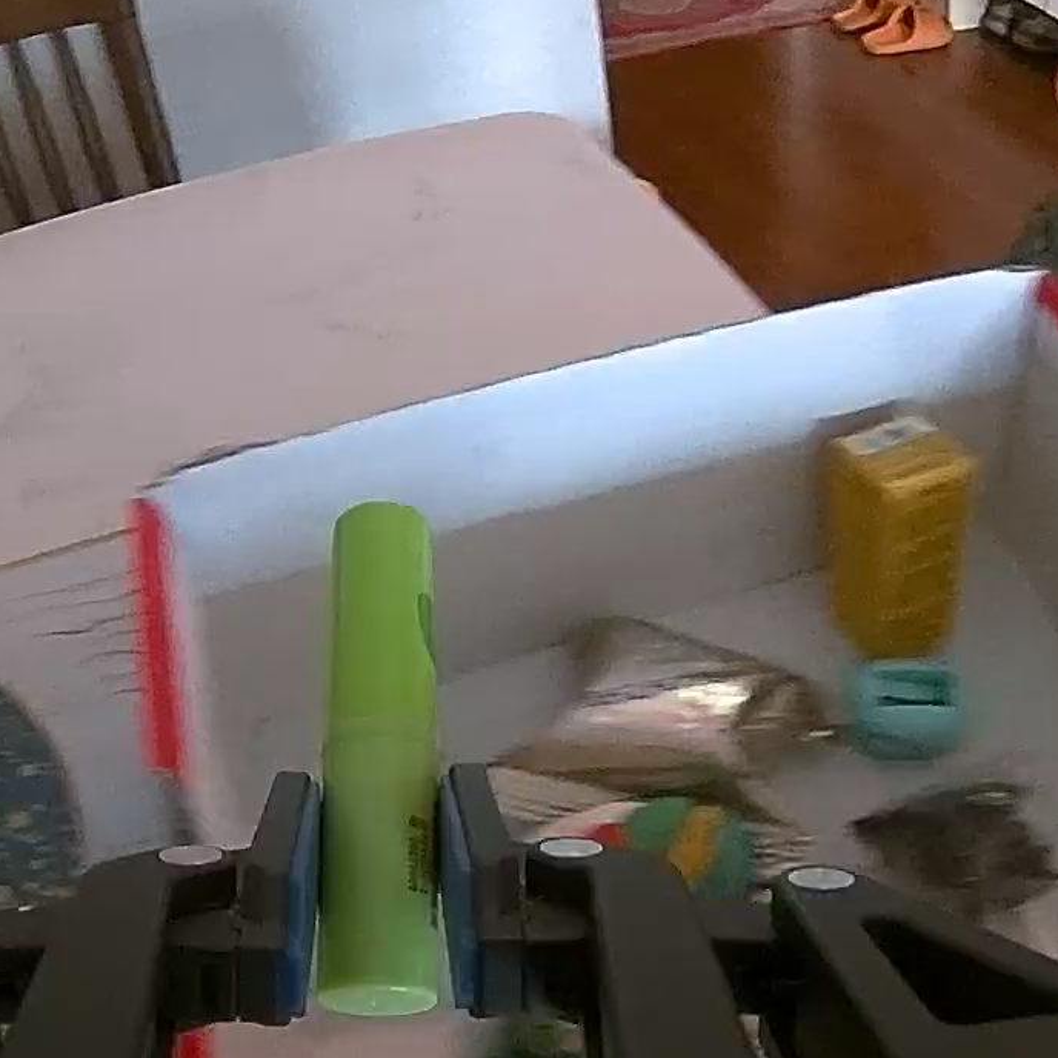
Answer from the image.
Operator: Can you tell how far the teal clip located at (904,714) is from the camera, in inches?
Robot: approx. 12 in
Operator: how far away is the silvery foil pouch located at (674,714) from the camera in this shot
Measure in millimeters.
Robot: approx. 296 mm
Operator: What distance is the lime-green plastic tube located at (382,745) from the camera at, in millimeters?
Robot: approx. 147 mm
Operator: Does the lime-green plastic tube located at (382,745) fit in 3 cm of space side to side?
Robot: yes
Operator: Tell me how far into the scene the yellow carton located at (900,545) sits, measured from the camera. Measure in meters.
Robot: approx. 0.31 m
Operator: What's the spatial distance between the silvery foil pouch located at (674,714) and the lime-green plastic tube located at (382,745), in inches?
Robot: approx. 7 in
